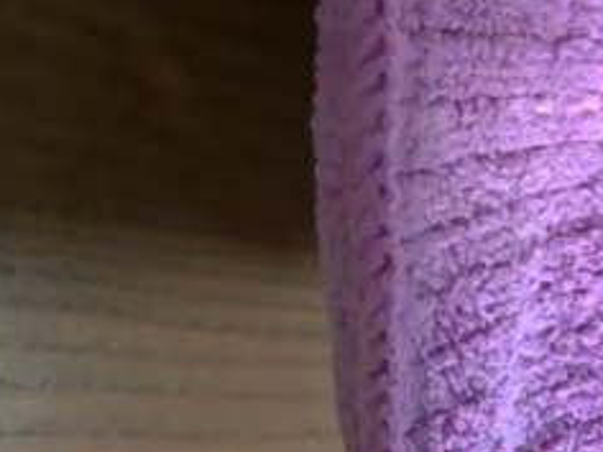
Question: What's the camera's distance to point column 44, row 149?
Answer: 9.4 cm

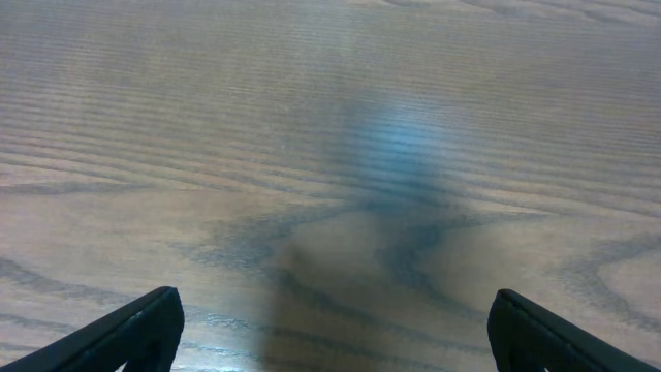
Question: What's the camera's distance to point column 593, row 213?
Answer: 21.2 cm

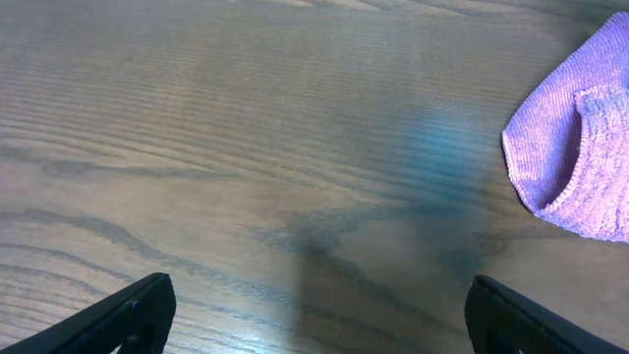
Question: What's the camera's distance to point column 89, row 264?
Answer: 20.4 cm

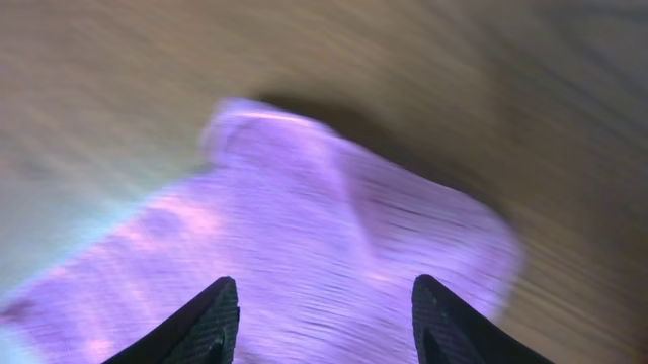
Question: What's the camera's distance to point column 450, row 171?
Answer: 20.0 cm

